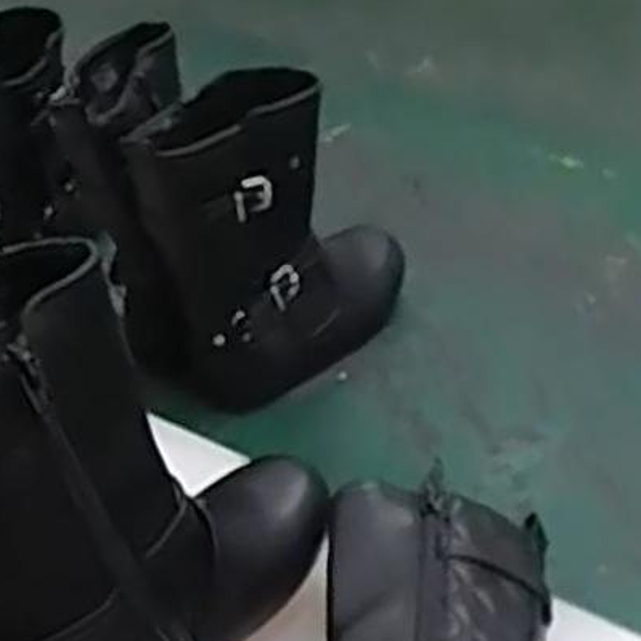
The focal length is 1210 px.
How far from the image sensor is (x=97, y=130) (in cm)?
62.7

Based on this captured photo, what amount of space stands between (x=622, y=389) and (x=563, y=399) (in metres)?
0.037

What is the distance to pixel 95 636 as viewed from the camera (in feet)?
1.419

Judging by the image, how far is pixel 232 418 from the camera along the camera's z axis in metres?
0.696

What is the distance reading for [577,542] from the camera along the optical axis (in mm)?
610

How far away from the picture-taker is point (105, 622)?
1.421ft

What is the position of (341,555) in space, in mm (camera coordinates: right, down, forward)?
(9, 95, 494)

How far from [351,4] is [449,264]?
46.0 cm

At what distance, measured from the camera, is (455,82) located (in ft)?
3.358

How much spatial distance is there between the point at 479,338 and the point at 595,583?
208 millimetres

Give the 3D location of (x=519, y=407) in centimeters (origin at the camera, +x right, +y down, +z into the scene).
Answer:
(11.7, 5.1, 71.0)

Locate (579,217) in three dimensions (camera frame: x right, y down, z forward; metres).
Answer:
(0.184, -0.073, 0.856)

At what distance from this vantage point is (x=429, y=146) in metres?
0.957

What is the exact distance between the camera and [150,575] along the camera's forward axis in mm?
445

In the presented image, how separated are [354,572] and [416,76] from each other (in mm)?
638

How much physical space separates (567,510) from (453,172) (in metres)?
0.360

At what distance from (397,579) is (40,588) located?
0.456ft

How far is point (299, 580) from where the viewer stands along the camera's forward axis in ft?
1.718
